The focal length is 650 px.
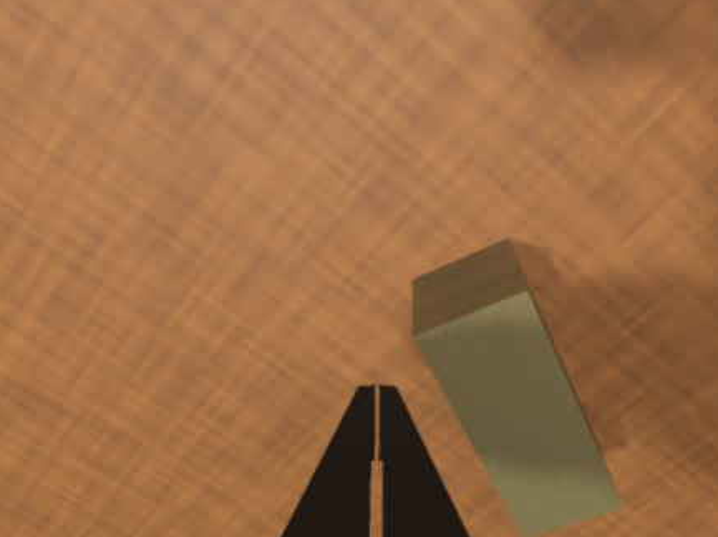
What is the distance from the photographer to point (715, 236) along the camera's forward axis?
7.77 inches

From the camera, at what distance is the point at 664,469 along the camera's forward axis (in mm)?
235

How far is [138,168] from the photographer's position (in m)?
0.201

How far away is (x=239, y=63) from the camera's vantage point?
0.187 meters

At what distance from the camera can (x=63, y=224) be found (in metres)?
0.211

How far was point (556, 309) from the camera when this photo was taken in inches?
8.31

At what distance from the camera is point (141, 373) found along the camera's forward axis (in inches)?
9.15

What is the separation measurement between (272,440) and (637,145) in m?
0.160

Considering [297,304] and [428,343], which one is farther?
[297,304]

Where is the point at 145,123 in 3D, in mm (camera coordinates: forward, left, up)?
(195, 63, 43)

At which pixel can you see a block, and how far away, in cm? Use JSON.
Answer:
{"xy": [511, 390], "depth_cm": 18.1}

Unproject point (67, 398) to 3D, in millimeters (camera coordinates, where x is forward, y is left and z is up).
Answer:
(239, 108, -48)

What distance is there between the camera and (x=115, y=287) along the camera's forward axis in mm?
219

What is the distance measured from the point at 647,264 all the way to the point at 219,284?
0.451 ft

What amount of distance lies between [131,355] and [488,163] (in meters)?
0.139

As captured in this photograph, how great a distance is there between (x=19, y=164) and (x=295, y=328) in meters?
0.100
